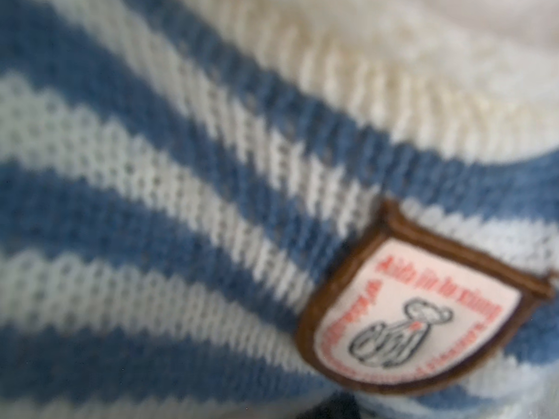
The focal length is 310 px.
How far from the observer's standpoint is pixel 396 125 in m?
0.04

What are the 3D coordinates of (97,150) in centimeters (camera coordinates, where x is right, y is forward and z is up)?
(-2.5, 4.9, 0.8)

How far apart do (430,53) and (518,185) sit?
23 millimetres

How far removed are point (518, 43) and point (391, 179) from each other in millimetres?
25

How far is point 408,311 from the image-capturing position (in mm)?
50

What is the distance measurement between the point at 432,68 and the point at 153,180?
1.68 inches

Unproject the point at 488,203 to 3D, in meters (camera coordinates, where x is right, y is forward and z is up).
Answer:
(0.032, 0.043, 0.001)

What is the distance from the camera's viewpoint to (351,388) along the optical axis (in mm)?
62

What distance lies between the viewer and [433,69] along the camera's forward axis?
3.9cm

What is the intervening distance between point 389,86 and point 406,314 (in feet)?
0.11

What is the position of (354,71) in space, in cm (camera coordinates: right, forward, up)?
(1.0, 4.1, 1.7)

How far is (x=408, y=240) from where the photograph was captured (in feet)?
0.14

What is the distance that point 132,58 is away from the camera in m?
0.05

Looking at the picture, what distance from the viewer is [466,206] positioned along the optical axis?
1.67 inches

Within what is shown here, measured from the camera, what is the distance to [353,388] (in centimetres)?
6.2

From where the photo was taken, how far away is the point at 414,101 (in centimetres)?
4.0

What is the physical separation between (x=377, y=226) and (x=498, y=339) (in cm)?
3.2

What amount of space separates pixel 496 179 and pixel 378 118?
2.1cm
